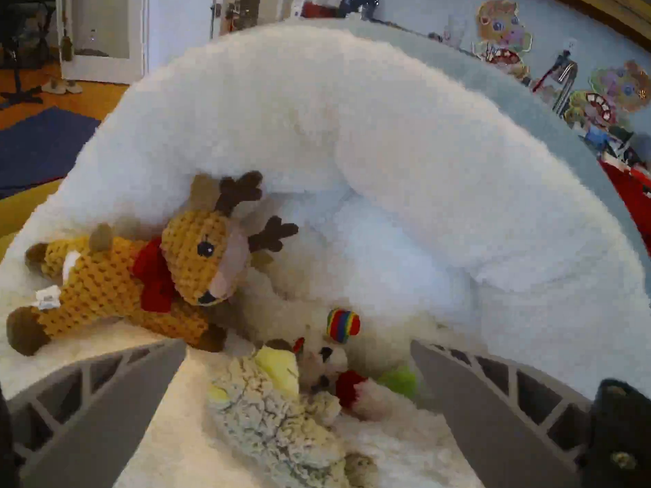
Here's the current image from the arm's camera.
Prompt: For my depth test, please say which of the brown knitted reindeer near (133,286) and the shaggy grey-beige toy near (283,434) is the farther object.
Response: The more distant is the brown knitted reindeer.

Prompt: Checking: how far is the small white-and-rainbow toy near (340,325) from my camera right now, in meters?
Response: I'd estimate 0.308 meters.

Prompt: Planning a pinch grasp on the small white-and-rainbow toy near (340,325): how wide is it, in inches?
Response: roughly 1.3 inches

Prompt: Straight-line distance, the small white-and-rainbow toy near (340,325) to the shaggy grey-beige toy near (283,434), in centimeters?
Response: Roughly 14.1 centimeters.

